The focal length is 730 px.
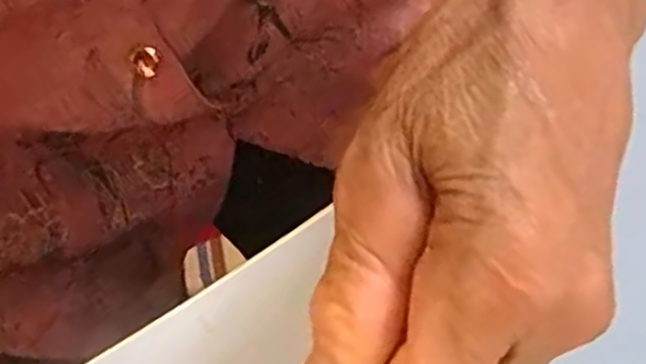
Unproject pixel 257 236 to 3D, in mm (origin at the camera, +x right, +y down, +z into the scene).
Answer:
(-42, 35, 467)

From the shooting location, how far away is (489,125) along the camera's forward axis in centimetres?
15.1

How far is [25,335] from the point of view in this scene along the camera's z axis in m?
0.39

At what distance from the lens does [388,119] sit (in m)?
0.16

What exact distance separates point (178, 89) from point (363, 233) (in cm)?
17.9

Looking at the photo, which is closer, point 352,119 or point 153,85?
point 153,85

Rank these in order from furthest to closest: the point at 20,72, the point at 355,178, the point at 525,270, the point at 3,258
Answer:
1. the point at 3,258
2. the point at 20,72
3. the point at 355,178
4. the point at 525,270

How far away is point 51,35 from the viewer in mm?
295

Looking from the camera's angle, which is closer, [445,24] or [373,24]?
[445,24]

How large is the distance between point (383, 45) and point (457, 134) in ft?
0.83

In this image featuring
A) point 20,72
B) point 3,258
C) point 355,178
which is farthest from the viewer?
point 3,258

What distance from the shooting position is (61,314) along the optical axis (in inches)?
15.65

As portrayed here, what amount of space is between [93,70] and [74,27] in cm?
1.9

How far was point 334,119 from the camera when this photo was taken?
1.282 feet

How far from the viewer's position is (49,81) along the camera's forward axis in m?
0.30

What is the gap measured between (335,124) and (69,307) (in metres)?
0.18

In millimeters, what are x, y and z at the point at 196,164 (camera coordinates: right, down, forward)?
(-66, -9, 378)

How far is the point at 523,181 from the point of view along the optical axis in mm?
147

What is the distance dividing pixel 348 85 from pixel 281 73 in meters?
0.04

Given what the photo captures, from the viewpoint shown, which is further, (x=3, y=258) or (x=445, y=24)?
(x=3, y=258)

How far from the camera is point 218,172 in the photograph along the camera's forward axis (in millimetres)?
384

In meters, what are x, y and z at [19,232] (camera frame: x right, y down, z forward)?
(-0.158, 0.026, 0.375)

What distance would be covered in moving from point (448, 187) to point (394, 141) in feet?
0.06
